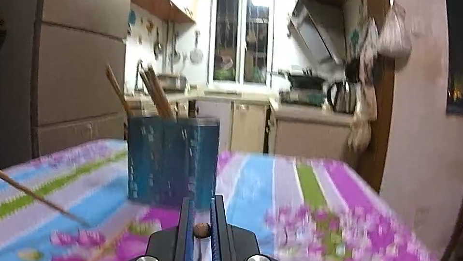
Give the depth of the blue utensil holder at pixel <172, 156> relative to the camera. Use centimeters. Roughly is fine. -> Estimated at 44 centimeters.
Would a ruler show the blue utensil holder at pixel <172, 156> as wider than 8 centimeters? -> yes
